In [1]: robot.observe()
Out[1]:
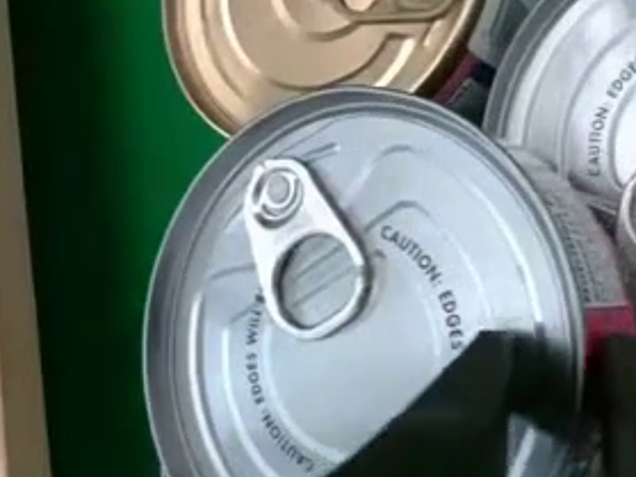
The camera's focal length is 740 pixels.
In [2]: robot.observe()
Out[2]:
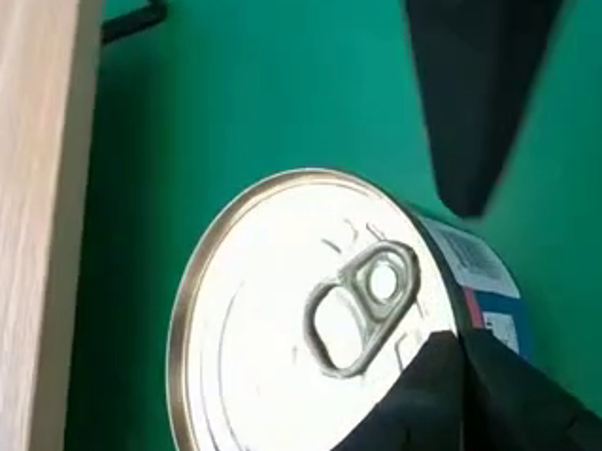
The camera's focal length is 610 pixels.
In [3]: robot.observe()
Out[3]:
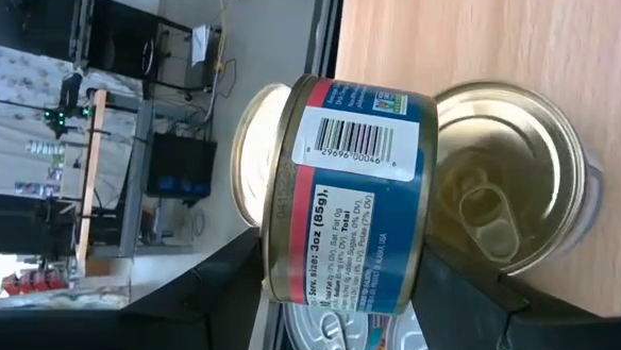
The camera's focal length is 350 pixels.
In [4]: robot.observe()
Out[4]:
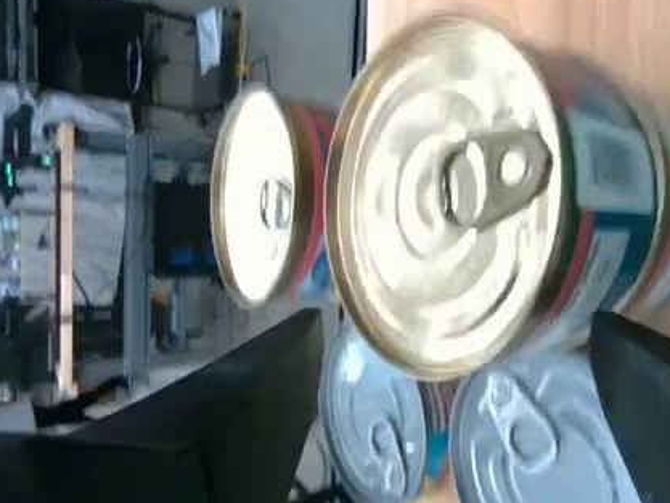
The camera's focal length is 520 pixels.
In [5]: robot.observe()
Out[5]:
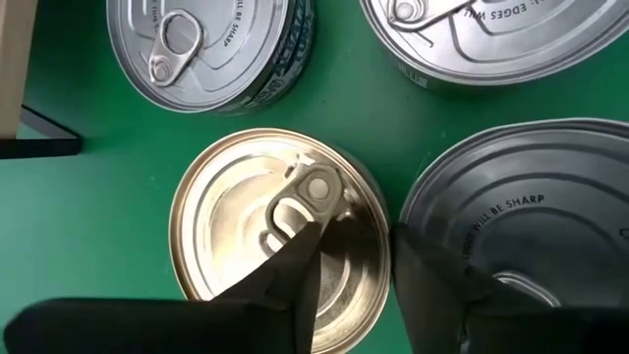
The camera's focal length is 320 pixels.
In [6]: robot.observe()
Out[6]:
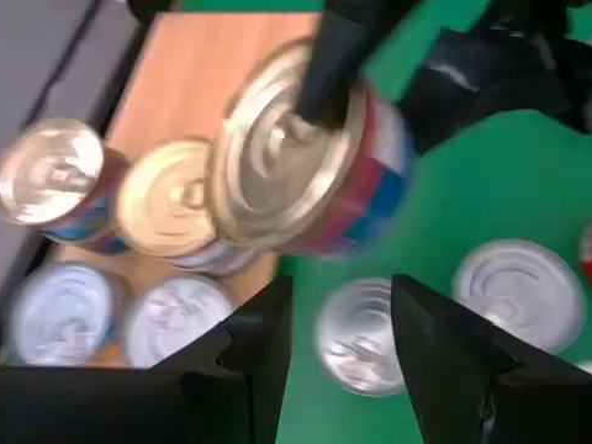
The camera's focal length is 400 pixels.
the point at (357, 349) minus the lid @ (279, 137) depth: 145 mm.
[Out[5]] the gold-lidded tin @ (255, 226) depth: 119 mm.
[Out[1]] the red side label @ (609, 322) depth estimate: 100 mm.
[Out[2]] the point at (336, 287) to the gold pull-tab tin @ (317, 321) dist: 9 mm.
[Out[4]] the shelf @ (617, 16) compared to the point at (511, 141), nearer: The point at (511, 141).
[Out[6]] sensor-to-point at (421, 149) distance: 166 mm.
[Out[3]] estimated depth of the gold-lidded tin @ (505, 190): 136 mm.
